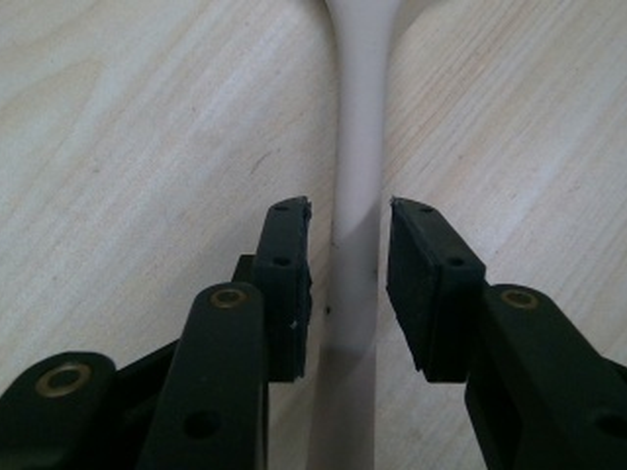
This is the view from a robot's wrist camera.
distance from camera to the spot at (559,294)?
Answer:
approximately 12.9 cm
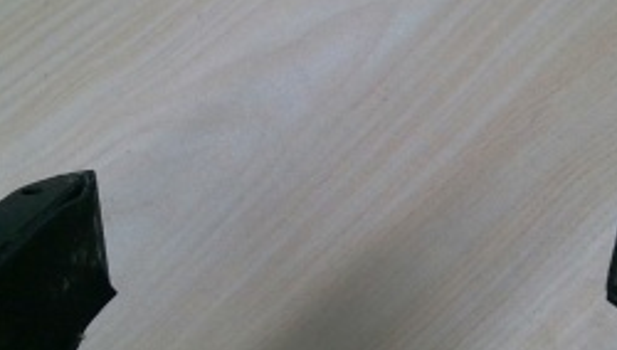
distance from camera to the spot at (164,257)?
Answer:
approximately 16.0 cm
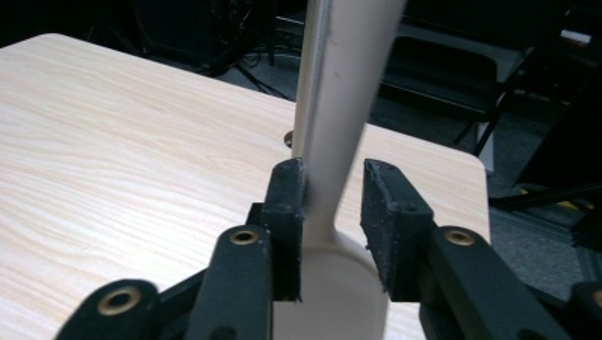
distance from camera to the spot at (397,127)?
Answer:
approximately 155.8 cm
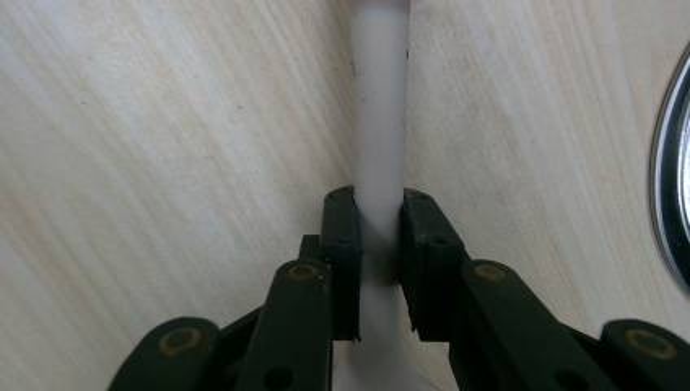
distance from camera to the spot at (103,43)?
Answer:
approximately 9.6 cm
